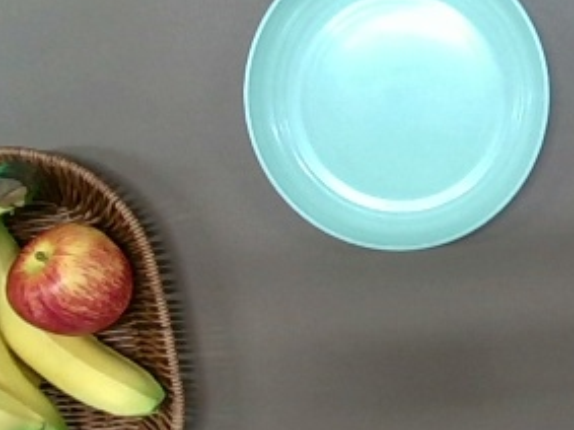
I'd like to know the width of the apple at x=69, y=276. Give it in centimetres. 7.8 centimetres
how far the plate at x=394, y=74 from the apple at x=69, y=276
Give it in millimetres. 247 millimetres
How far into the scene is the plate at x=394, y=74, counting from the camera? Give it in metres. 0.521 metres
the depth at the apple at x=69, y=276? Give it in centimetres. 50.1 centimetres
